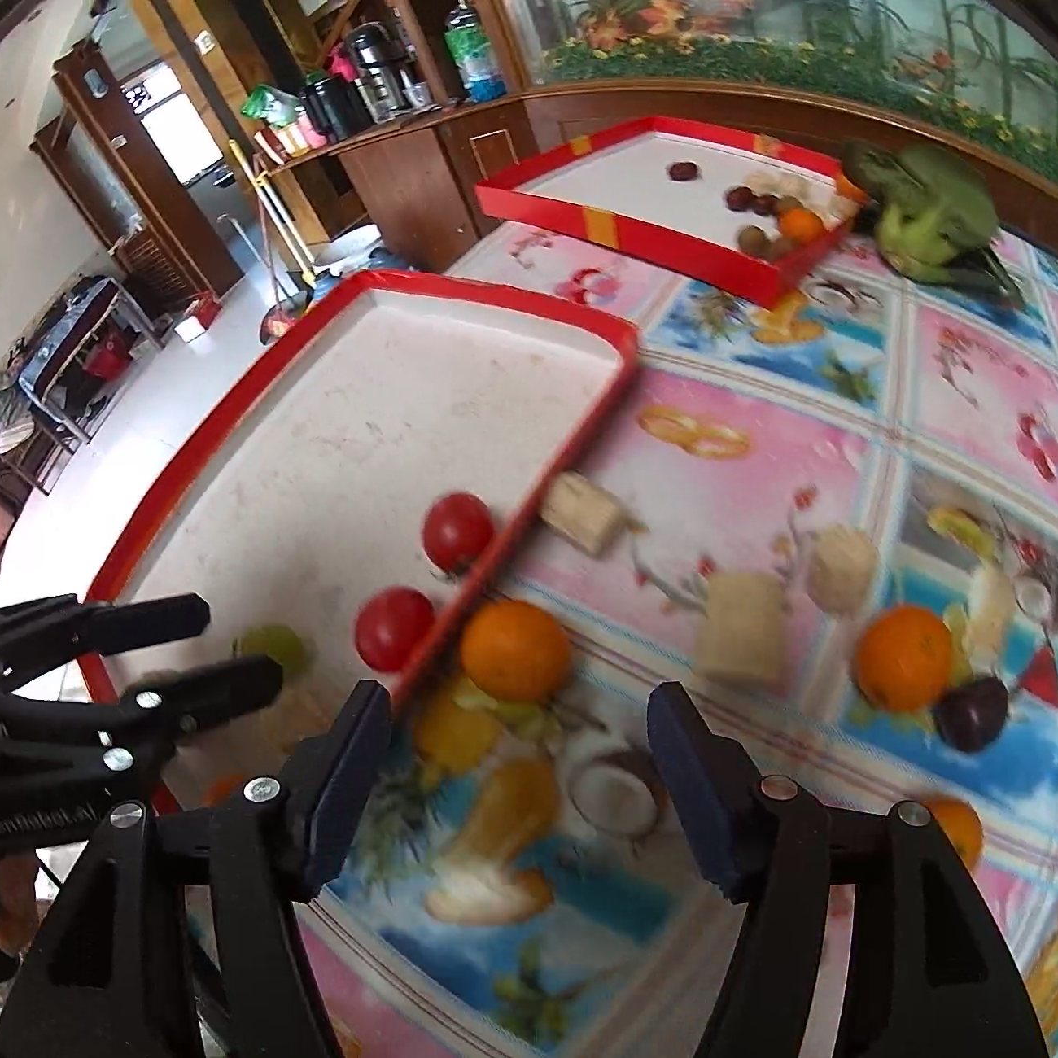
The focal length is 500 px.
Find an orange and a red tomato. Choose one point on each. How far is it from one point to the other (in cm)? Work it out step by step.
Orange: at (513, 648), depth ≈ 15.4 cm
Red tomato: at (396, 618), depth ≈ 16.8 cm
Offset in the image plane ≈ 4.1 cm
Depth offset = 16.8 - 15.4 = 1.4 cm
Straight-line distance = √(offset in the image plane² + depth offset²) = √(4.1² + 1.4²) = 4.3 cm
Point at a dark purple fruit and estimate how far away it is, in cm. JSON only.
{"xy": [740, 196], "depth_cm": 26.7}
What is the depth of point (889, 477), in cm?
17.0
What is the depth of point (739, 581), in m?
0.150
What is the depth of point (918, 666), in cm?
11.5
